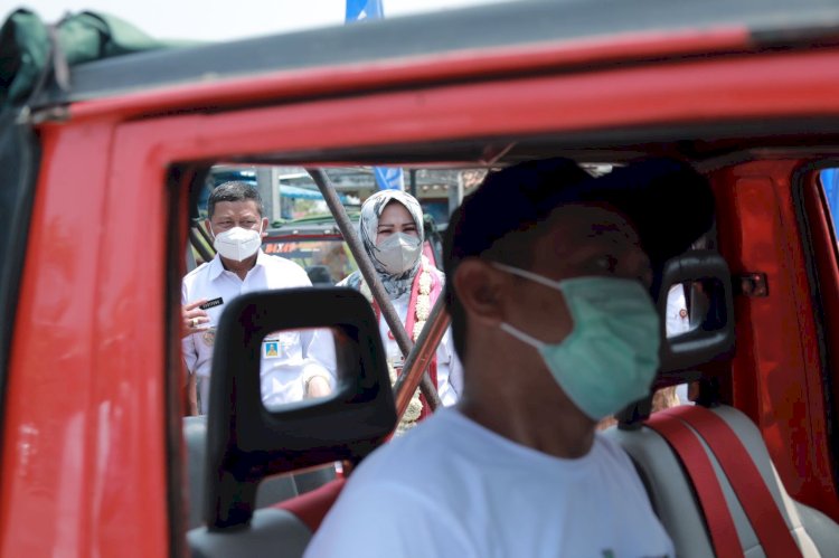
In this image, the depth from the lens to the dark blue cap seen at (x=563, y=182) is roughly 1.35m.
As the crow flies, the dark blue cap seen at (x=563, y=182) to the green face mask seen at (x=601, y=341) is 0.16m.
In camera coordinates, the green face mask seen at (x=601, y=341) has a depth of 1.30m.
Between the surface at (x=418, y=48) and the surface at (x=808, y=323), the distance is 0.90m.
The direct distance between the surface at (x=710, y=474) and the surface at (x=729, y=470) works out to 0.03m.
